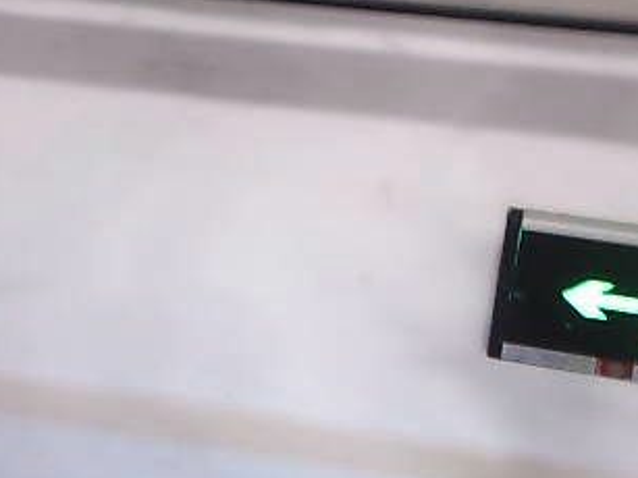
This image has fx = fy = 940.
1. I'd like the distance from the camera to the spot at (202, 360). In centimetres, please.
Close to 81.8 centimetres.
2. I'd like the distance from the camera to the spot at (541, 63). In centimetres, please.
Close to 55.4 centimetres.
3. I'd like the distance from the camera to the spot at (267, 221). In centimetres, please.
Close to 70.5 centimetres.
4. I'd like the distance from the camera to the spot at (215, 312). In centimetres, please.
Close to 78.0 centimetres.
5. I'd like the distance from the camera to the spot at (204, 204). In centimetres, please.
Close to 70.9 centimetres.
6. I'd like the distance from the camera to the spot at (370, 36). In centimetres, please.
Close to 57.6 centimetres.
